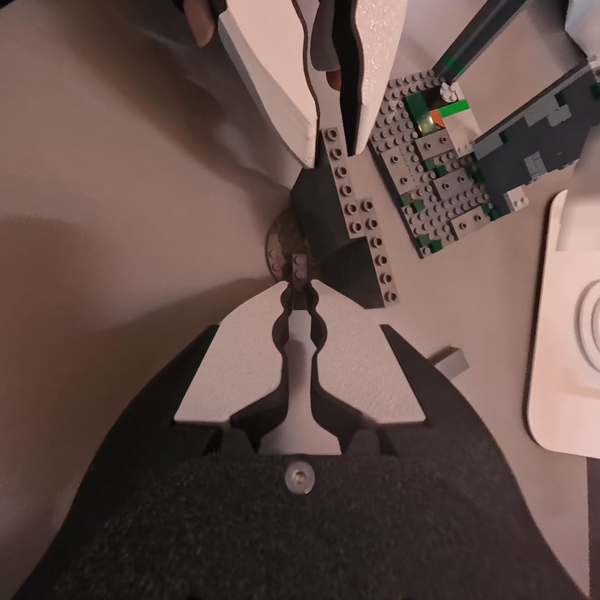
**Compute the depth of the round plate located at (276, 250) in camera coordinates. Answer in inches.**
6.2 in

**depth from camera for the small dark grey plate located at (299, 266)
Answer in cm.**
14.5 cm

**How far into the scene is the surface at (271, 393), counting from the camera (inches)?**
2.7 in

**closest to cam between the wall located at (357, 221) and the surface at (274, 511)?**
The surface at (274, 511)

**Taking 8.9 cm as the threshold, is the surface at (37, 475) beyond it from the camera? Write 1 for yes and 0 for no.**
1

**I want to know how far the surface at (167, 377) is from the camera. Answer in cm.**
7.4 cm

